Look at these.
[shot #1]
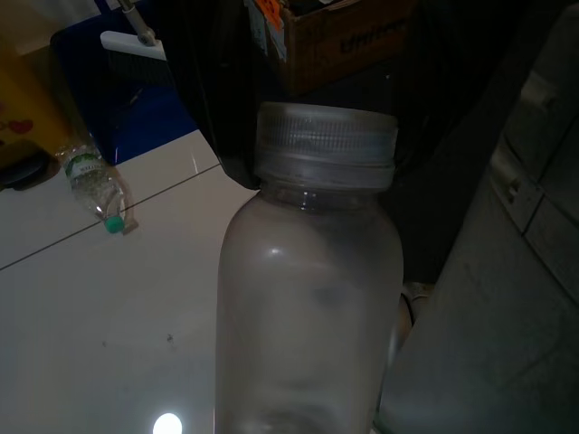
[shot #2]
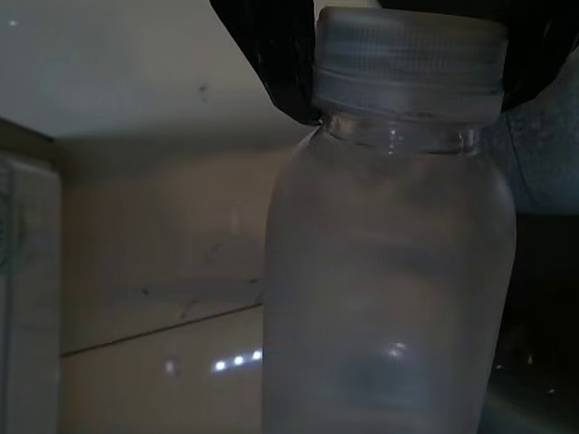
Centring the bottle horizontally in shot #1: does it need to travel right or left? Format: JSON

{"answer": "right"}

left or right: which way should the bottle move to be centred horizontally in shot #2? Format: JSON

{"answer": "left"}

